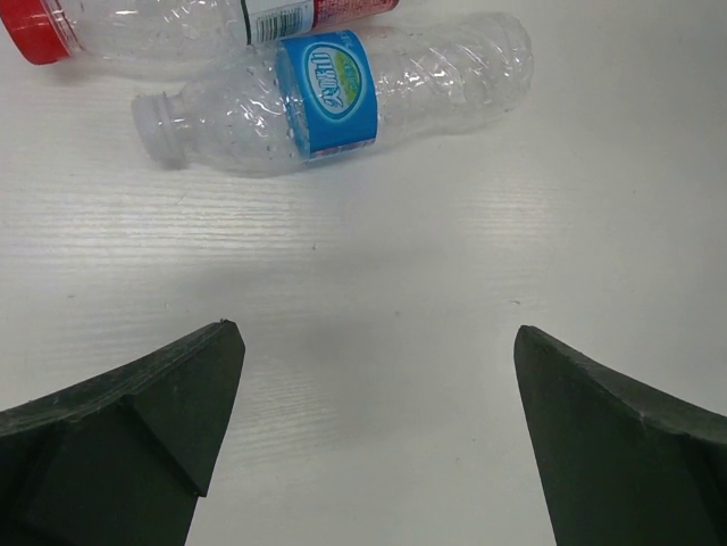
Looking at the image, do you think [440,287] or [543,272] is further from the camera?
[543,272]

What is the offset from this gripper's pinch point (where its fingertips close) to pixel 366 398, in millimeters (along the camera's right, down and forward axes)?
(-2, 64, 173)

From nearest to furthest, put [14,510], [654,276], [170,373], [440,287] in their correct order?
[14,510], [170,373], [440,287], [654,276]

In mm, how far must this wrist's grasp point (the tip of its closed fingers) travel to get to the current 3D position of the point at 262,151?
156

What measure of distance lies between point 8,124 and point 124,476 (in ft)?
0.83

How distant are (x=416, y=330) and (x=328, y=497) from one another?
0.12 meters

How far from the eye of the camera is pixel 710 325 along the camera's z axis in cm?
40.7

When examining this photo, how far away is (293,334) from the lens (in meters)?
0.31

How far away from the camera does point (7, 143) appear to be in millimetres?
265

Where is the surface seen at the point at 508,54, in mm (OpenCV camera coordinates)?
(103, -154, 343)

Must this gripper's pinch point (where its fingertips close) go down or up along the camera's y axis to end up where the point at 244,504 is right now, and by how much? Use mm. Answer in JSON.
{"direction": "down", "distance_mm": 123}

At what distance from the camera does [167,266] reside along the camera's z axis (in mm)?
288

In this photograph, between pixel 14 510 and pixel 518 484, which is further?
pixel 518 484

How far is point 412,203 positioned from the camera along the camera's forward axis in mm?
328

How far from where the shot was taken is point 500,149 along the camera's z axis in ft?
1.13

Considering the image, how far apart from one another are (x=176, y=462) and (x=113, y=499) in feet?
0.08

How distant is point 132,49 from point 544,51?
0.895ft

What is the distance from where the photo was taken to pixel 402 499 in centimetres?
33.1

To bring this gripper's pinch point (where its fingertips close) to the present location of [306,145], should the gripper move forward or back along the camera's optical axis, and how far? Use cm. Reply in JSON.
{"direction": "forward", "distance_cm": 11.6}

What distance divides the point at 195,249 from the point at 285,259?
5.2cm

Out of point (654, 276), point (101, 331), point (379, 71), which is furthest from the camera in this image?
point (654, 276)

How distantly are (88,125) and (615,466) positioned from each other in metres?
0.29

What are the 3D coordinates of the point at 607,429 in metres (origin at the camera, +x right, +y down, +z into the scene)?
(0.042, 0.027, 0.081)

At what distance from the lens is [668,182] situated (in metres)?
0.39

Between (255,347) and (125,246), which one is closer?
(125,246)

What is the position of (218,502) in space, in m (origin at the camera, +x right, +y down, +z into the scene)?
(-0.087, 0.138, 0.298)

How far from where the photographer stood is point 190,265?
11.46 inches
